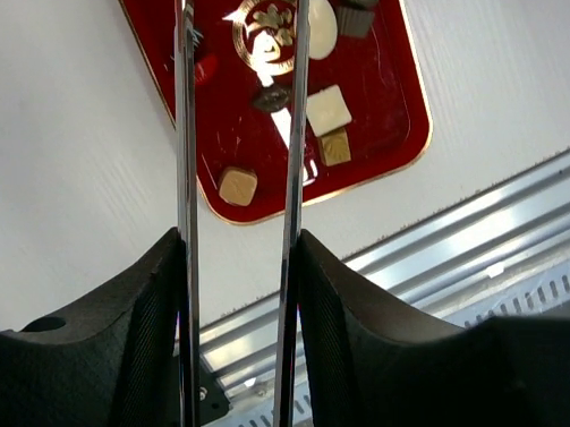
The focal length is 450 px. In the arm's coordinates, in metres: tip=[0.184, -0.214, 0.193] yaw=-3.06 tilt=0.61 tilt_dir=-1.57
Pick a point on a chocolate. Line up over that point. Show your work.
Chocolate: pixel (354, 20)
Where the gripper would land: (227, 147)
Error right in the picture: about 0.081 m
Error up in the picture: about 0.085 m
Picture right, in the arm's axes = (cos(yaw), sin(yaw)) = (cos(-3.06), sin(-3.06)) = (-0.997, -0.082)
Picture up, in the arm's axes = (-sin(yaw), cos(yaw)) = (0.082, -0.997)
Move = error right * picture right + error up * picture up = 0.081 * (-0.997, -0.082) + 0.085 * (0.082, -0.997) = (-0.074, -0.091) m
New position = tip + move = (0.184, -0.214) + (-0.074, -0.091) = (0.110, -0.305) m
Length of the move = sqrt((-0.074)^2 + (-0.091)^2) = 0.117 m
Already lined up (within 0.02 m)? 0.117 >= 0.02, so no
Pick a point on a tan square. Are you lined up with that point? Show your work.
Tan square: pixel (238, 184)
Where the gripper would land: (227, 147)
Error right in the picture: about 0.007 m
Error up in the picture: about -0.026 m
Picture right, in the arm's axes = (cos(yaw), sin(yaw)) = (cos(-3.06), sin(-3.06)) = (-0.997, -0.082)
Picture up, in the arm's axes = (-sin(yaw), cos(yaw)) = (0.082, -0.997)
Move = error right * picture right + error up * picture up = 0.007 * (-0.997, -0.082) + (-0.026) * (0.082, -0.997) = (-0.009, 0.025) m
New position = tip + move = (0.184, -0.214) + (-0.009, 0.025) = (0.175, -0.189) m
Length of the move = sqrt((-0.009)^2 + 0.025^2) = 0.027 m
Lined up (within 0.02 m)? 0.027 >= 0.02, so no
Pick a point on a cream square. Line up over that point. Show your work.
Cream square: pixel (329, 113)
Where the gripper would land: (227, 147)
Error right in the picture: about 0.068 m
Error up in the picture: about 0.025 m
Picture right, in the arm's axes = (cos(yaw), sin(yaw)) = (cos(-3.06), sin(-3.06)) = (-0.997, -0.082)
Picture up, in the arm's axes = (-sin(yaw), cos(yaw)) = (0.082, -0.997)
Move = error right * picture right + error up * picture up = 0.068 * (-0.997, -0.082) + 0.025 * (0.082, -0.997) = (-0.066, -0.031) m
New position = tip + move = (0.184, -0.214) + (-0.066, -0.031) = (0.118, -0.245) m
Length of the move = sqrt((-0.066)^2 + (-0.031)^2) = 0.073 m
Already lined up (within 0.02 m)? 0.073 >= 0.02, so no
